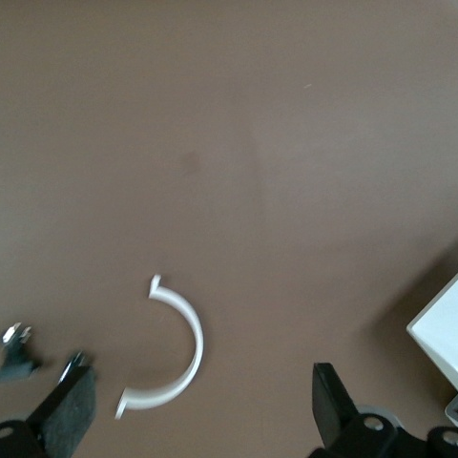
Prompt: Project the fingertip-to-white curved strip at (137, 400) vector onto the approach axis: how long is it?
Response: 32.8 cm

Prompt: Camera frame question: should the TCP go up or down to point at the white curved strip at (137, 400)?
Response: Down

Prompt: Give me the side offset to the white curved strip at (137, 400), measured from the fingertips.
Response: Left: 11.7 cm

